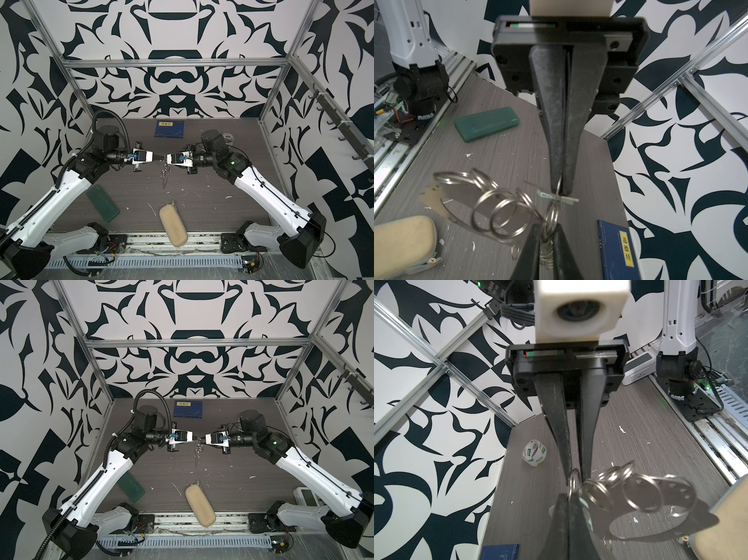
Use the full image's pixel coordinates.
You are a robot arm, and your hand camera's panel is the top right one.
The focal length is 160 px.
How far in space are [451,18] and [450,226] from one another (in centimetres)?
61.6

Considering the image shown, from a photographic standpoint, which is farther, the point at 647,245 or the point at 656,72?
the point at 656,72

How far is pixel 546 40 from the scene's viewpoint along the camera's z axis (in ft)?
0.313

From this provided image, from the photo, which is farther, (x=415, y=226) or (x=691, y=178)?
(x=691, y=178)

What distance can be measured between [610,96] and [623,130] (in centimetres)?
77.3

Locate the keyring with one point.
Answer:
[501, 216]

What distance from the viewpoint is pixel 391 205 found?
0.891 feet

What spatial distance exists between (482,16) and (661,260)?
3.149ft

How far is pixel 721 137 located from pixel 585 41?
2.090 ft

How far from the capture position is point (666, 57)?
0.644 metres

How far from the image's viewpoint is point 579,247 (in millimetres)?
453

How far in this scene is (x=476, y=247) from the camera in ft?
1.034

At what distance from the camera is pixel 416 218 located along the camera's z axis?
25.6 centimetres

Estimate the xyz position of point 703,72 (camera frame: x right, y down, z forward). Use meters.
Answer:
(0.521, -0.235, 0.635)

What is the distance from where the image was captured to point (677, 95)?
2.233ft

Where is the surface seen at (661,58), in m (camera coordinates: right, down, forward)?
(0.387, -0.294, 0.648)

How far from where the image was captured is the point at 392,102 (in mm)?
335

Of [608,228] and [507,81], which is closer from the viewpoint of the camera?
[507,81]

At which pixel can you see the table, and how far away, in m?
[503, 155], 0.468 m
